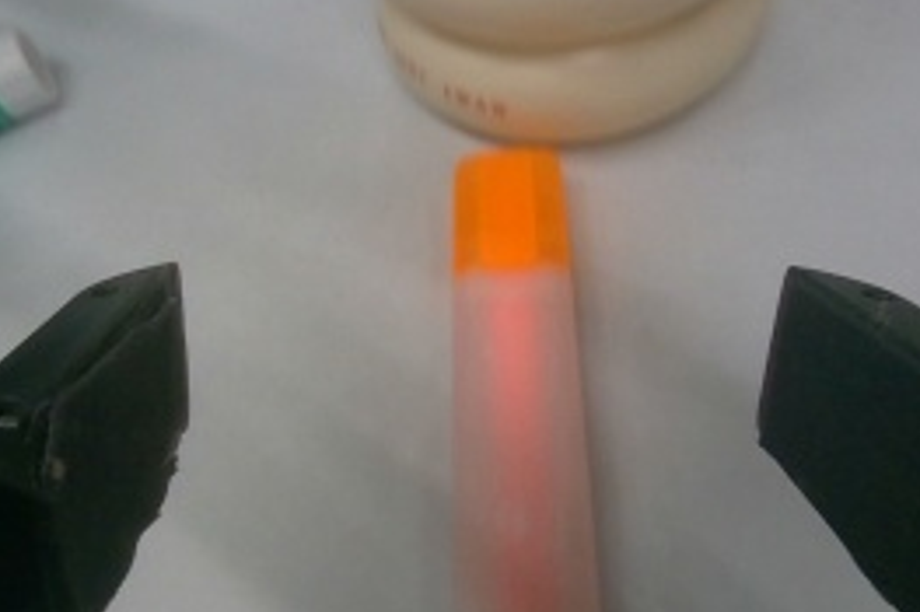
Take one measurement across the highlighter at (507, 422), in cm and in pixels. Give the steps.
Actual span ≈ 2.4 cm
Edge pixels: (456, 426), (581, 417)
Span in pixels = √((581 - 456)² + (426 - 417)²) = 125 px
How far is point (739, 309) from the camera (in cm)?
16.5
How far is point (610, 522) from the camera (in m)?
0.147
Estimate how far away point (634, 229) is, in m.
0.181
